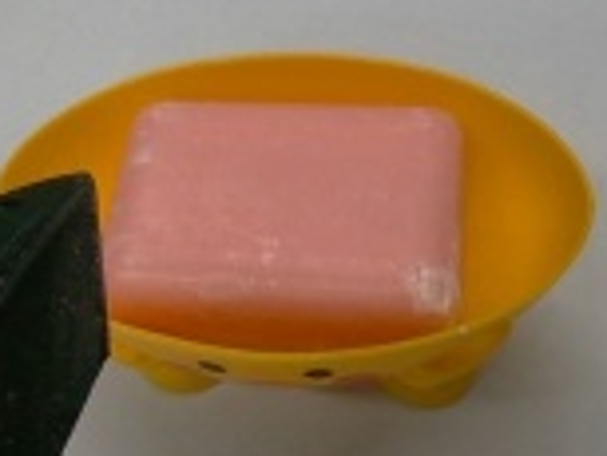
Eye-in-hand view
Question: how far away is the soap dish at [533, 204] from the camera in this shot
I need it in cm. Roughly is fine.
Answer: Approximately 19cm.

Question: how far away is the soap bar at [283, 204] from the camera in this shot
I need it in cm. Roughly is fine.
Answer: Approximately 18cm.

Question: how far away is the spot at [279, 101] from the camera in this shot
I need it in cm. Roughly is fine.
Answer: Approximately 21cm.

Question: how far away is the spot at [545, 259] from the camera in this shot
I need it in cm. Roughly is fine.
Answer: Approximately 18cm.

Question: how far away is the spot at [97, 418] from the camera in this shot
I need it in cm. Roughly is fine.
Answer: Approximately 22cm.

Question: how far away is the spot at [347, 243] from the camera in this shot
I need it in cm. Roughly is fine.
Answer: Approximately 17cm.

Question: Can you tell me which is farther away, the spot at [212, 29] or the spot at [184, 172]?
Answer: The spot at [212, 29].

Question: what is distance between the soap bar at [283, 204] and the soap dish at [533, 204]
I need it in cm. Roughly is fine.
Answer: Approximately 6cm.

